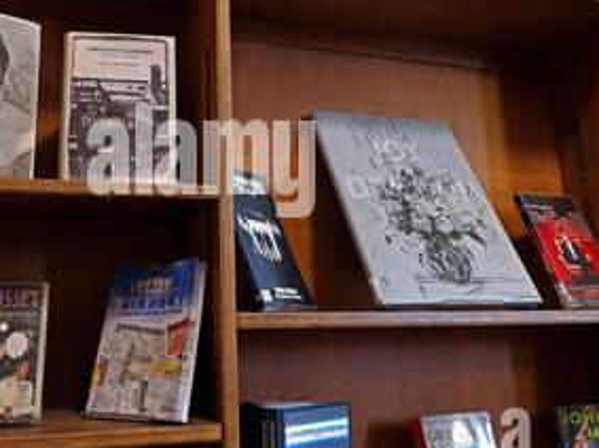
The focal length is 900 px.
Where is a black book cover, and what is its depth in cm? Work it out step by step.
Pixel: (267, 250)
Edges: (240, 172), (288, 309)
Span in pixels = √((288 - 240)² + (309 - 172)²) = 145 px
Physical span ≈ 20.7 cm
Depth = focal length · physical span / span in pixels = 900 · 20.7 / 145 = 128.5 cm
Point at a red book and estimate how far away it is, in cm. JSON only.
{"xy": [572, 254], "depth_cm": 139.7}
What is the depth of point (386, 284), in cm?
128.2
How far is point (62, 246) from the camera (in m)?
1.299
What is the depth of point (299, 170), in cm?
143.0
